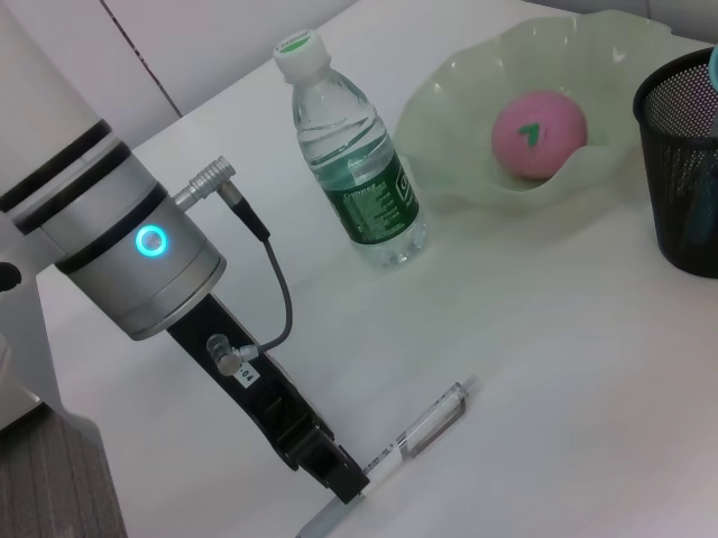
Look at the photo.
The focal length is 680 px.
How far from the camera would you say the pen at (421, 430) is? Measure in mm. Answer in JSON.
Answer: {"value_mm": 399}
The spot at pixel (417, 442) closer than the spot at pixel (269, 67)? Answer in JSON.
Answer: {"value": true}
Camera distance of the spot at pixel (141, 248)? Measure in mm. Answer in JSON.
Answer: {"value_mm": 276}
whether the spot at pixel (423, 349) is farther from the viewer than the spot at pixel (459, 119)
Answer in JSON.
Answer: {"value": false}
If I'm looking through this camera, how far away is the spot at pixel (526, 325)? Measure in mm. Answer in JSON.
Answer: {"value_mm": 430}
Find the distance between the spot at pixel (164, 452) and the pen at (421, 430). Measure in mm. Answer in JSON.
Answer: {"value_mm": 192}
